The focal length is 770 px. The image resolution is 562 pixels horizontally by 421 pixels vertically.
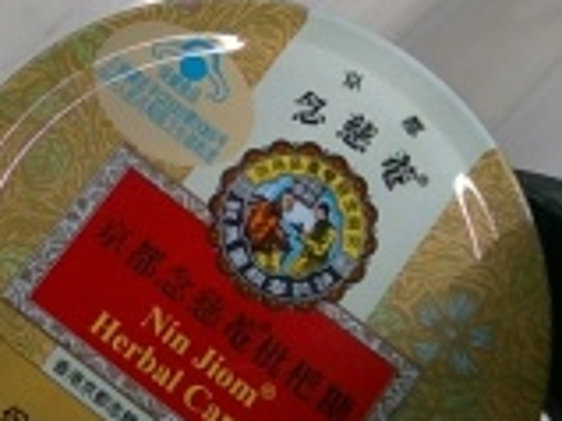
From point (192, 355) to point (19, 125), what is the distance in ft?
0.098

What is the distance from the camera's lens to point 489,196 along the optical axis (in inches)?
3.37

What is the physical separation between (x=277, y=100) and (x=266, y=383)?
0.029 m

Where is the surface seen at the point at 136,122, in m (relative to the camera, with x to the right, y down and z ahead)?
(-0.015, -0.009, 0.079)

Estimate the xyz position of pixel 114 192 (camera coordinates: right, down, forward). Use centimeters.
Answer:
(-1.7, -0.2, 7.8)

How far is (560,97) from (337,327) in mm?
189

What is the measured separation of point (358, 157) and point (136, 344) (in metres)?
0.030

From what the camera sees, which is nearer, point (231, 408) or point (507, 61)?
point (231, 408)

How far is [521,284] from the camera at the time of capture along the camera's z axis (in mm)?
86

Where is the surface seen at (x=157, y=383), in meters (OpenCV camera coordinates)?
(-0.013, 0.018, 0.079)

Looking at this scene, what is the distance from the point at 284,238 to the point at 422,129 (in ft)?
0.061

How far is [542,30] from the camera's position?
0.251 m

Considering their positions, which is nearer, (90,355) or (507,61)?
(90,355)

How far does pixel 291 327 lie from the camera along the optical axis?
81mm

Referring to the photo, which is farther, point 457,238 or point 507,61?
point 507,61

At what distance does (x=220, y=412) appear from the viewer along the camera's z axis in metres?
0.080

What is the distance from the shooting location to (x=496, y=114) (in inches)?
9.64

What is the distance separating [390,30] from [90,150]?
180mm

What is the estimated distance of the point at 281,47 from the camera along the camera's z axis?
0.269 ft

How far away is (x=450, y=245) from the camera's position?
8.5 cm

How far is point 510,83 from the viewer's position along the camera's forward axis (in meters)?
0.247
